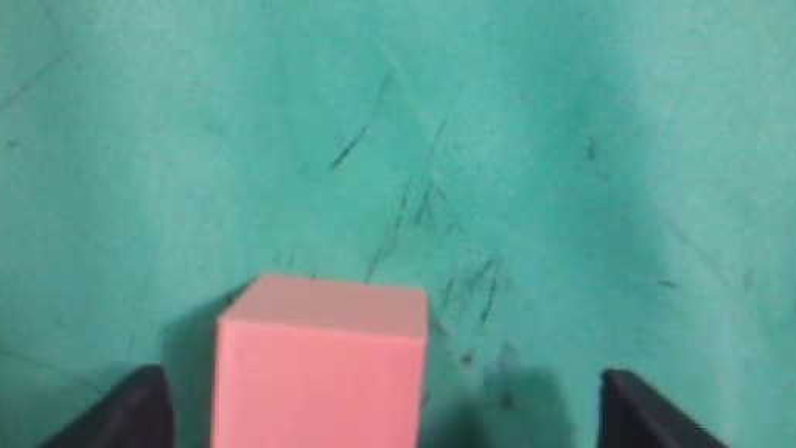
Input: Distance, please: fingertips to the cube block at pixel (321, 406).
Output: around 11 mm
